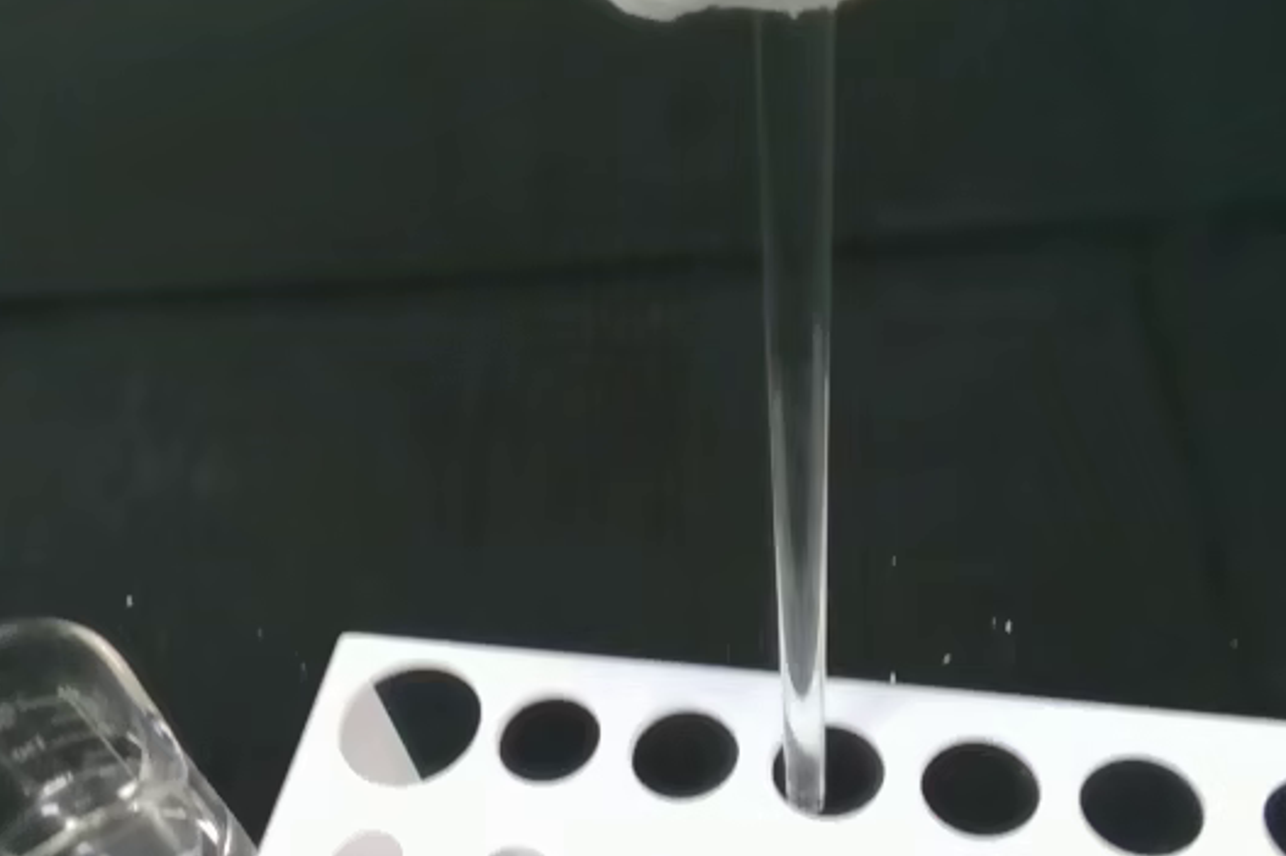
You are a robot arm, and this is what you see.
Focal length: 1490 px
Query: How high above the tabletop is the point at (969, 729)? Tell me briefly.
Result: Measured up from the tabletop, the point at (969, 729) is at 9 centimetres.
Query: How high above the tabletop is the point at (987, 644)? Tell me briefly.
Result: Relative to the tabletop, the height of the point at (987, 644) is 0 centimetres.
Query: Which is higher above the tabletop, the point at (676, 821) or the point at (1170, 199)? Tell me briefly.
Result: Of the point at (676, 821) and the point at (1170, 199), the point at (676, 821) is higher.
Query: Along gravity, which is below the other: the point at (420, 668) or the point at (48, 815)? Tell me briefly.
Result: Of the point at (420, 668) and the point at (48, 815), the point at (48, 815) is lower.
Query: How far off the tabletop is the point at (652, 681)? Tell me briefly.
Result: The point at (652, 681) is 9 centimetres above the tabletop.
